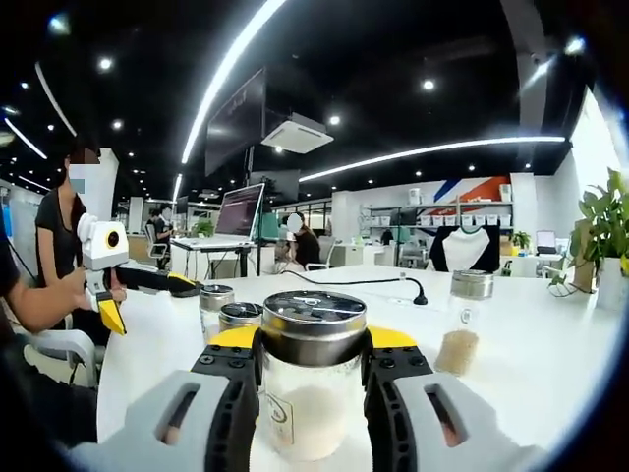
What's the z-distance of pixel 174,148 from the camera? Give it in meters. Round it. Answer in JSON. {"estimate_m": 3.84}
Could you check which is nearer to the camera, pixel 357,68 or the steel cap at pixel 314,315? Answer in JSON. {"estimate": "steel cap at pixel 314,315"}
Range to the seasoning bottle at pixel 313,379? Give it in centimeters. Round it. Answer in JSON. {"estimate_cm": 8}
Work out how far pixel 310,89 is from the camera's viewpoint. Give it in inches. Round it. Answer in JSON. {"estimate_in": 100}
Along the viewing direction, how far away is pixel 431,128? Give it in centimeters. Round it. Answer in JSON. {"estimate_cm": 299}
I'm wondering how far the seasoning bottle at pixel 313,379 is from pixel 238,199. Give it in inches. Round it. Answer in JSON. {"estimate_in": 36}
